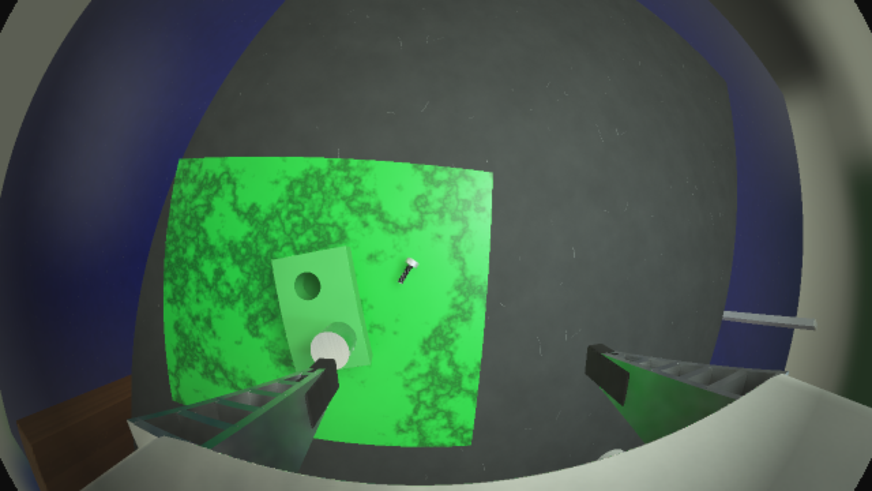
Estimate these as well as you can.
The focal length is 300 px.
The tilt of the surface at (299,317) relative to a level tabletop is 0 deg.
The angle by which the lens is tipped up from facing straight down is 8 deg.
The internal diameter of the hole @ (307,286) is 1.2 inches.
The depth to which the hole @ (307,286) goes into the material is 1.3 inches.
